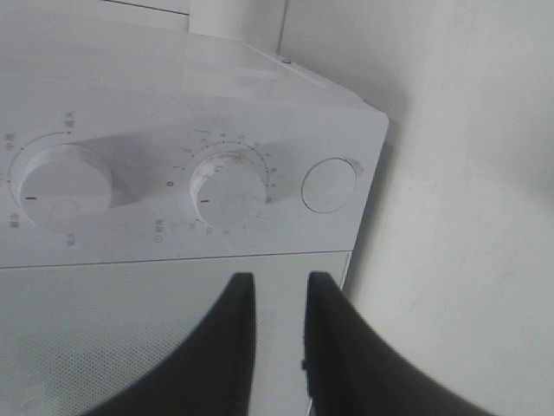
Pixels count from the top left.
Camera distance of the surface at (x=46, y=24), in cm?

32.7

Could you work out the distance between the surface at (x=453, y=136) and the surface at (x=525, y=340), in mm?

100

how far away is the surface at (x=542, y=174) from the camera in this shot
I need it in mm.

175

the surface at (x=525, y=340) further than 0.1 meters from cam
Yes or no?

yes

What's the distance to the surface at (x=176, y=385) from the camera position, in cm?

6.7

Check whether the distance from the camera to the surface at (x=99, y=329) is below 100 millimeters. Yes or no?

no

